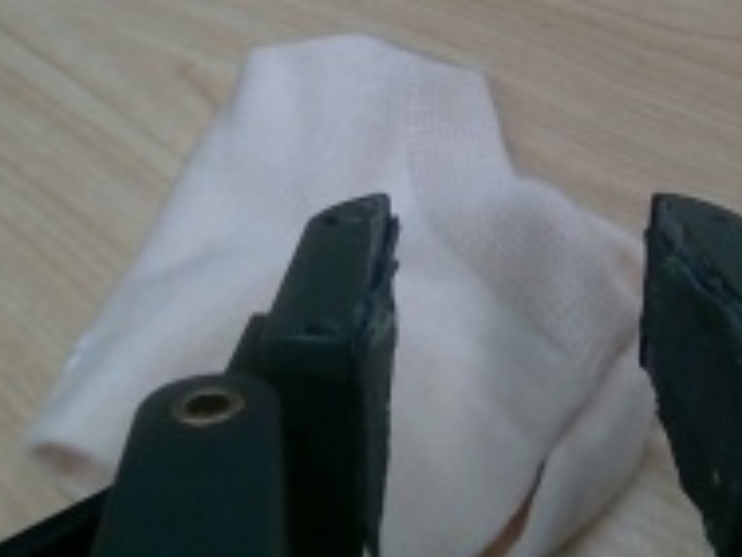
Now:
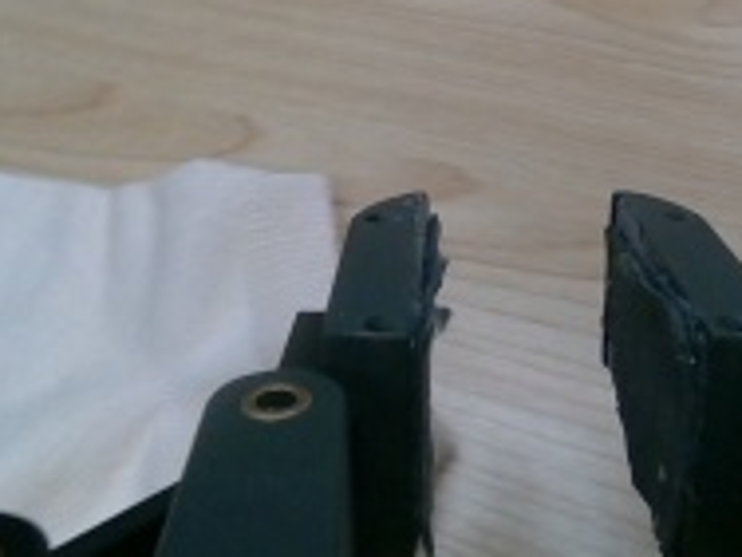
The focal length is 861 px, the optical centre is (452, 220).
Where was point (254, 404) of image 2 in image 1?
on the gripper
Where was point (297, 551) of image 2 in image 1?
on the gripper
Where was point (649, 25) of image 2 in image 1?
out of view
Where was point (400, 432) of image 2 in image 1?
on the gripper
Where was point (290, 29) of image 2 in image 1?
out of view
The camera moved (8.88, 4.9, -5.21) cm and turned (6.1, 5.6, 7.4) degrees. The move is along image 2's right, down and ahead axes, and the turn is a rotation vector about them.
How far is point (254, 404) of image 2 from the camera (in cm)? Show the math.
Same point in image 1: it moves with the camera, so can't triangulate
Depth by eye ≈ 7.2 cm
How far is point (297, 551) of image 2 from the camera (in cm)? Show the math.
Same point in image 1: it moves with the camera, so can't triangulate
Depth by eye ≈ 5.6 cm
